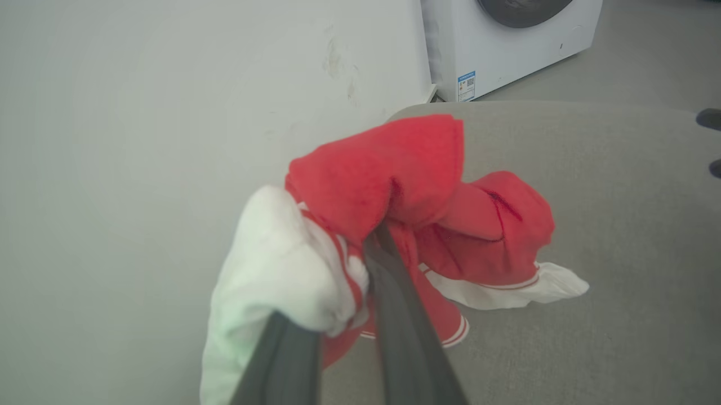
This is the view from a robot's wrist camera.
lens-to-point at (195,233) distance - 39.8 cm
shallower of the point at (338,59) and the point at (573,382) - the point at (573,382)
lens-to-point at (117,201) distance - 31.6 cm
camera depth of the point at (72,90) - 26.3 cm
